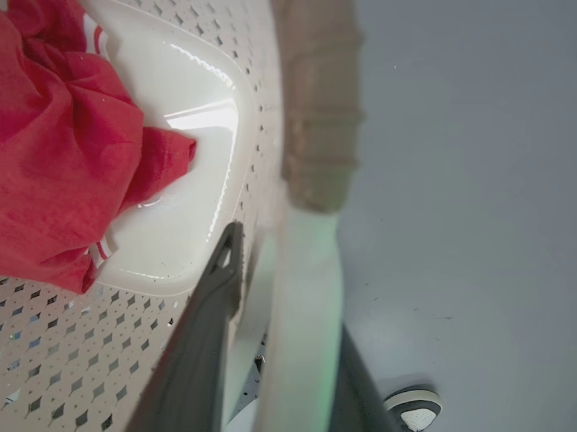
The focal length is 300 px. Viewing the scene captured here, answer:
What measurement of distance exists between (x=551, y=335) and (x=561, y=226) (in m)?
0.23

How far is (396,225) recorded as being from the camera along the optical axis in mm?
448

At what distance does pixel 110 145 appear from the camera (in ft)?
0.54

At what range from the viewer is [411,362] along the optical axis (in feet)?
1.90

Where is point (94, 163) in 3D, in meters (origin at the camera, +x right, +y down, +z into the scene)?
(-0.114, -0.031, 0.161)

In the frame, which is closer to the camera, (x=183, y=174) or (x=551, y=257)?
(x=183, y=174)

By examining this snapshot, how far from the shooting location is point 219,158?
217 millimetres

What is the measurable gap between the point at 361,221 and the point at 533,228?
0.826 ft

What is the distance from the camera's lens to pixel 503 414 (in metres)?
0.64

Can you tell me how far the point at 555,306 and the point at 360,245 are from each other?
357 mm

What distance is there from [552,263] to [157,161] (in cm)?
59.1

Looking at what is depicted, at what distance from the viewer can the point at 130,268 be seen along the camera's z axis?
231mm

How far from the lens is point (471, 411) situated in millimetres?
634

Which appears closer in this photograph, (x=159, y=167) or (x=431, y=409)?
(x=159, y=167)

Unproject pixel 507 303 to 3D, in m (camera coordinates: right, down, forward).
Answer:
(0.361, 0.145, 0.526)

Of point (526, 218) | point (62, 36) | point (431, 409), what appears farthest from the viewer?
point (431, 409)

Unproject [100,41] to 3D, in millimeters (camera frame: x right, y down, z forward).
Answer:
(-119, -112, 173)

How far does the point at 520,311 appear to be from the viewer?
53.3 cm

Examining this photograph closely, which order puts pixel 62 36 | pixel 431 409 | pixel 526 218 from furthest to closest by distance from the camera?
pixel 431 409 > pixel 526 218 > pixel 62 36

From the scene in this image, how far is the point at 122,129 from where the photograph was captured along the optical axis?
166 millimetres

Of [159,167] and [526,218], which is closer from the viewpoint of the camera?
[159,167]

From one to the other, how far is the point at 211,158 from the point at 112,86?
7.8 cm

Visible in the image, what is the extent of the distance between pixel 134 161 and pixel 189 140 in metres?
0.04
